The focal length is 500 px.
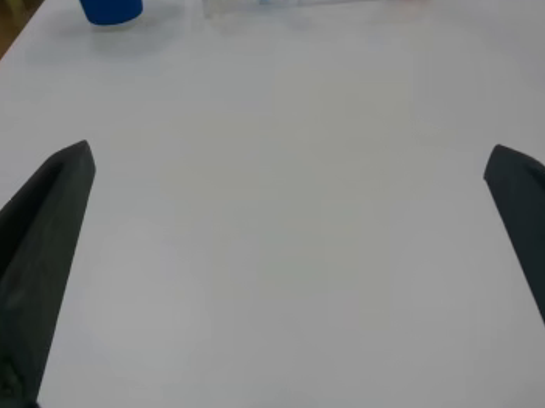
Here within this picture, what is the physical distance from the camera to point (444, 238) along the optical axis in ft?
0.951

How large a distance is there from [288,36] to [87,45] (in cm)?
19.4

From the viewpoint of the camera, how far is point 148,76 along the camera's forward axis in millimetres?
427

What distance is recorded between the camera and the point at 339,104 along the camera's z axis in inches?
15.13

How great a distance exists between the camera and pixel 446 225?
296 mm

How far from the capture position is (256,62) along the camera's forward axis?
0.433 metres

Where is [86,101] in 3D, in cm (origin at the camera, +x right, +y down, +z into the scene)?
(-15.4, -8.5, 40.3)

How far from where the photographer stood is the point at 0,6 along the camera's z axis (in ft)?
7.739

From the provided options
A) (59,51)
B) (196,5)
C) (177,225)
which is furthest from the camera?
(196,5)

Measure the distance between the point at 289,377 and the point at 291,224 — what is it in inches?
3.75

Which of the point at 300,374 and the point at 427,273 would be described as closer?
the point at 300,374

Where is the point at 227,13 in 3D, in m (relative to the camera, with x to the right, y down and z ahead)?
(-0.047, -0.198, 0.507)

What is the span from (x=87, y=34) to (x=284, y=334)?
38.3cm

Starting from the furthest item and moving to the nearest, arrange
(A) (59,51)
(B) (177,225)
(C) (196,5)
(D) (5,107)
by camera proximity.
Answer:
(C) (196,5) → (A) (59,51) → (D) (5,107) → (B) (177,225)

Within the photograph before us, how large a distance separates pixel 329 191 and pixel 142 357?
0.150m

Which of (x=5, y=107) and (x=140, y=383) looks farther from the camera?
(x=5, y=107)

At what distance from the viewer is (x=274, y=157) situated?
13.62 inches

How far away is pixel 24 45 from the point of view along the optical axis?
47.6 cm

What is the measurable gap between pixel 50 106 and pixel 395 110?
27.6 centimetres

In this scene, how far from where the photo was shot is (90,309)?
266 millimetres

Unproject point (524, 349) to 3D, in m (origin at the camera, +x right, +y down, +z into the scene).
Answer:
(0.117, 0.068, 0.241)

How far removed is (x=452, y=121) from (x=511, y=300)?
15.0 centimetres
